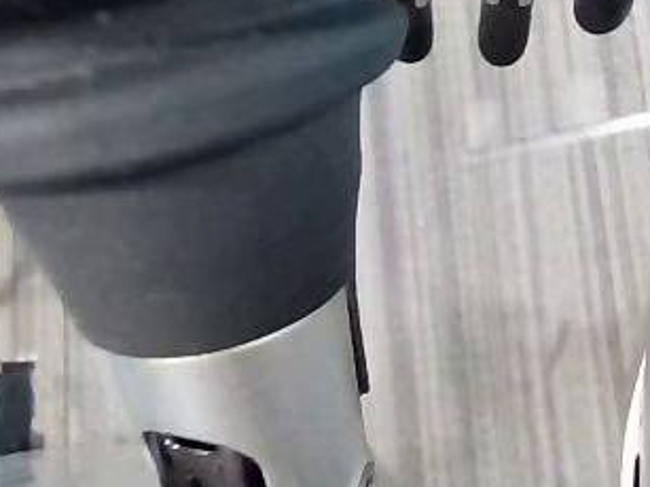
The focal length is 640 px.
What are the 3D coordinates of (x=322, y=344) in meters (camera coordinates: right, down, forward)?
(0.000, 0.010, 0.064)

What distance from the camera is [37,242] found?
2.28 inches

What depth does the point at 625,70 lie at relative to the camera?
22.68 inches

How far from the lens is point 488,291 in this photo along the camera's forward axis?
0.635 meters

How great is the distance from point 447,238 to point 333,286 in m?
0.616

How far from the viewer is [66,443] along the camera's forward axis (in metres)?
0.960

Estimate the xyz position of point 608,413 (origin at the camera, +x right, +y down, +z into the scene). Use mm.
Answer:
(255, 153, 559)

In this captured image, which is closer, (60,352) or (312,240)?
(312,240)

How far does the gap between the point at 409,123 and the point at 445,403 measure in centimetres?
30.3

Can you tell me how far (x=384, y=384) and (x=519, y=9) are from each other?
57.3 cm

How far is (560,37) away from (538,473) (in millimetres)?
427

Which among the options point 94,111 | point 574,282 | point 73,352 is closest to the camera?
point 94,111

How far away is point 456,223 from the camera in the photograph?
0.663 meters

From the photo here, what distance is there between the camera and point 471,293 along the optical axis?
25.42 inches

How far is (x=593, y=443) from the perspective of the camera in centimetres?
56.5

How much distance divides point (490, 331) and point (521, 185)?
0.493 ft

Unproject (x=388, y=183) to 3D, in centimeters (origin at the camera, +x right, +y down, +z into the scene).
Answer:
(7.3, -6.8, 71.5)

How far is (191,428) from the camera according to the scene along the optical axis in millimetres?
64

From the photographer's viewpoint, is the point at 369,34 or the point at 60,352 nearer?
the point at 369,34

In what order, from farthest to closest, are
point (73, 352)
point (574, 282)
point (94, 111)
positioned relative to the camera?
point (73, 352) → point (574, 282) → point (94, 111)

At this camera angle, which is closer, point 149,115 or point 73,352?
point 149,115

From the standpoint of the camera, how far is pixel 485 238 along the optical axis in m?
0.642

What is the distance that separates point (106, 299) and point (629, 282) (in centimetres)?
58.1
